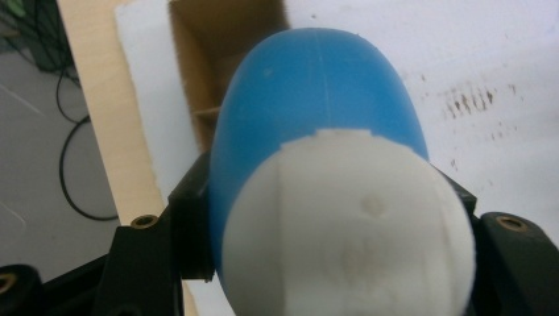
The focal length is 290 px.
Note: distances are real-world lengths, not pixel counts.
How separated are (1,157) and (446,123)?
5.083ft

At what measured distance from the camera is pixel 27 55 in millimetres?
1127

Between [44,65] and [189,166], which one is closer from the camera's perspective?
[189,166]

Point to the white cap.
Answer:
[350,231]

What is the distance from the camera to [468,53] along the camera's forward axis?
1.286 ft

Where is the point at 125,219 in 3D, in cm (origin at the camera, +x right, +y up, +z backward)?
(-23.8, -9.4, -44.1)

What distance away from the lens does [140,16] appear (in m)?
0.414

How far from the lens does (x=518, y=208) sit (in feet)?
1.301

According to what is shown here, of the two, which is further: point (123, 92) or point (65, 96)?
point (65, 96)

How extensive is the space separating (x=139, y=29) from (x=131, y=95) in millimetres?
96

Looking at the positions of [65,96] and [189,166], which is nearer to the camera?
[189,166]

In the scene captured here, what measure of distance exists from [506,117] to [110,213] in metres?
1.263

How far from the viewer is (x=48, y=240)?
1.154m

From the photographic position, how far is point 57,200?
1143 millimetres

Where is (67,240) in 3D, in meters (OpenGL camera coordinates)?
(-0.858, -0.332, -1.149)

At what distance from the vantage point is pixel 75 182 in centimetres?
113.2

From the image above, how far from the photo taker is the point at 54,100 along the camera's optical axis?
112.9 cm

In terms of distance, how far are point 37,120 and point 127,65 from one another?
1027 mm
